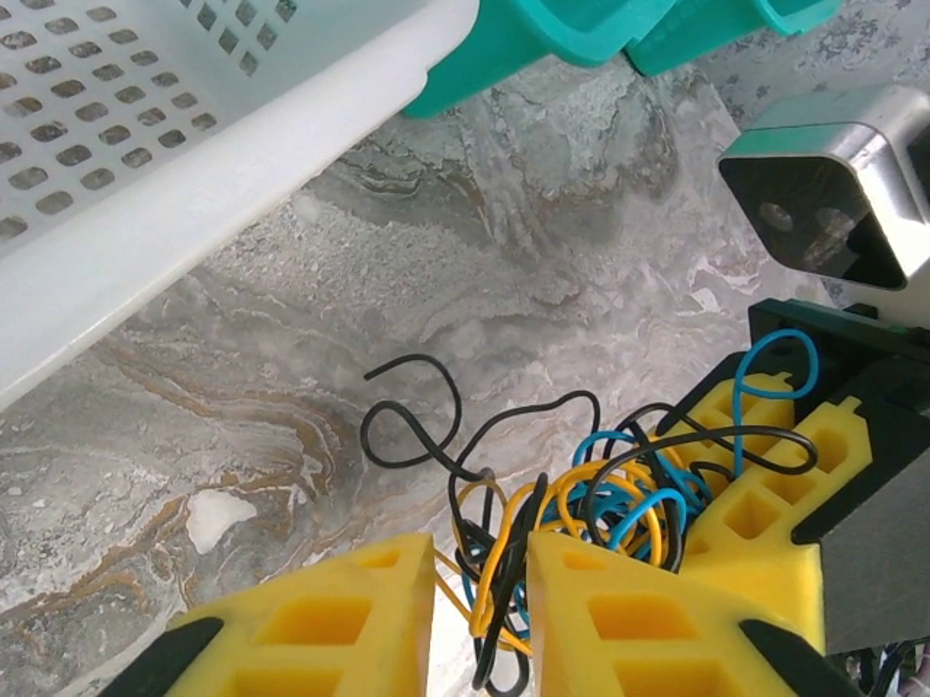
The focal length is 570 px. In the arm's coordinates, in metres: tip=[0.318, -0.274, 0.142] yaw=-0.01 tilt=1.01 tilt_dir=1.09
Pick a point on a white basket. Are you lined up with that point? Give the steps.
White basket: pixel (163, 119)
Going straight down, the gripper lands at: (257, 579)
Gap right in the picture ≈ -0.061 m
Gap up in the picture ≈ 0.154 m
Picture right, in the arm's axes = (cos(yaw), sin(yaw)) = (cos(-0.01), sin(-0.01)) = (1.000, -0.010)
Picture up, in the arm's axes = (-sin(yaw), cos(yaw)) = (0.010, 1.000)
Move = gap right × picture right + gap up × picture up = -0.061 × (1.000, -0.010) + 0.154 × (0.010, 1.000) = (-0.059, 0.155) m
Target = tip + move = (0.318, -0.274) + (-0.059, 0.155) = (0.259, -0.119) m
Length of the move = √((-0.059)² + 0.155²) = 0.166 m
Lined up (within 0.02 m)? 0.166 ≥ 0.02, so no
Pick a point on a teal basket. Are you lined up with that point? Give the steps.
Teal basket: pixel (695, 28)
Going straight down, the gripper lands at: (257, 579)
Gap right in the picture ≈ 0.233 m
Gap up in the picture ≈ 0.370 m
Picture right, in the arm's axes = (cos(yaw), sin(yaw)) = (cos(-0.01), sin(-0.01)) = (1.000, -0.010)
Picture up, in the arm's axes = (-sin(yaw), cos(yaw)) = (0.010, 1.000)
Move = gap right × picture right + gap up × picture up = 0.233 × (1.000, -0.010) + 0.370 × (0.010, 1.000) = (0.237, 0.368) m
Target = tip + move = (0.318, -0.274) + (0.237, 0.368) = (0.555, 0.094) m
Length of the move = √(0.237² + 0.368²) = 0.438 m
Lined up (within 0.02 m)? 0.438 ≥ 0.02, so no
